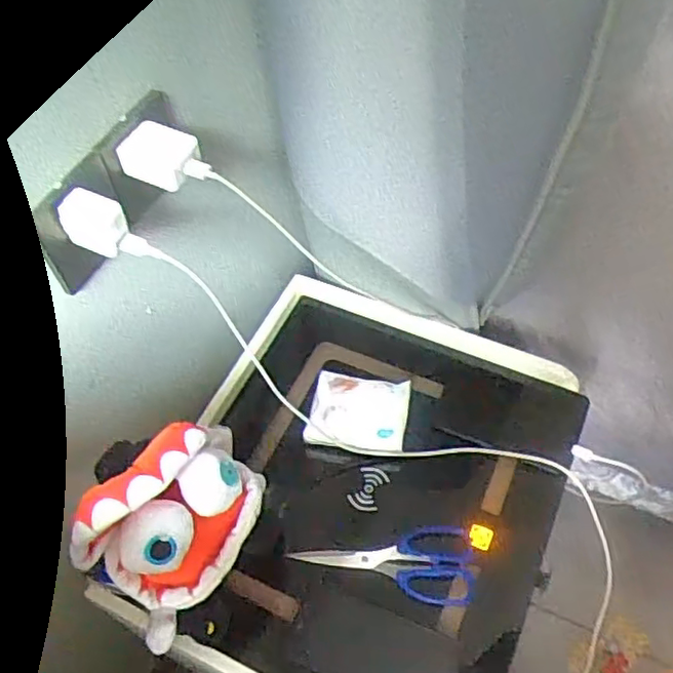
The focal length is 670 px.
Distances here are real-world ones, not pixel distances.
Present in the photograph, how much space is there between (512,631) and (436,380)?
28.9 centimetres

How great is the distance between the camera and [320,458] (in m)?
0.759

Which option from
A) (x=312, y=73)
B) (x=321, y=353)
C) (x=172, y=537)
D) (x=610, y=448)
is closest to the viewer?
(x=172, y=537)

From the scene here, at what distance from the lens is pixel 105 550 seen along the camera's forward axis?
1.796 feet

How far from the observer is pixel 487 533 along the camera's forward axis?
690 mm

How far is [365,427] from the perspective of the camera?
0.719m

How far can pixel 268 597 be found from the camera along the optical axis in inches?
25.34

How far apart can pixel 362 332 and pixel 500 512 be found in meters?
0.273

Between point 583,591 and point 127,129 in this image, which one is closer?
point 127,129

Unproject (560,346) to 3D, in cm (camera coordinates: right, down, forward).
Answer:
(29.4, 1.3, 87.5)

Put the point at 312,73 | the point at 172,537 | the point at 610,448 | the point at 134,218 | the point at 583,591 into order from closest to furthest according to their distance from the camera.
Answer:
the point at 172,537, the point at 134,218, the point at 312,73, the point at 610,448, the point at 583,591

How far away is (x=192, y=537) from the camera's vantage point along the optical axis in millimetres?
524

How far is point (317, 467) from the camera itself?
0.765m

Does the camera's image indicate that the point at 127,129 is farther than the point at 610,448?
No

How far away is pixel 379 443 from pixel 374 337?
16.4 centimetres

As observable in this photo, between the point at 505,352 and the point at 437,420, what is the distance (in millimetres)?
116

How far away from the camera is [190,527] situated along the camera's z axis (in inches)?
20.55

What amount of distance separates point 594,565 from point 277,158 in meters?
0.795

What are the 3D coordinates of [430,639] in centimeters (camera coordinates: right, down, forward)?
(8.9, 28.8, 63.3)

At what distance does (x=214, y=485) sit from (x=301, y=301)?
13.57 inches

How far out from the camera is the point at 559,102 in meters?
0.780

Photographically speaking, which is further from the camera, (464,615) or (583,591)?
(583,591)

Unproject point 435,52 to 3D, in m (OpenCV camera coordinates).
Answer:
(0.097, -0.277, 0.651)
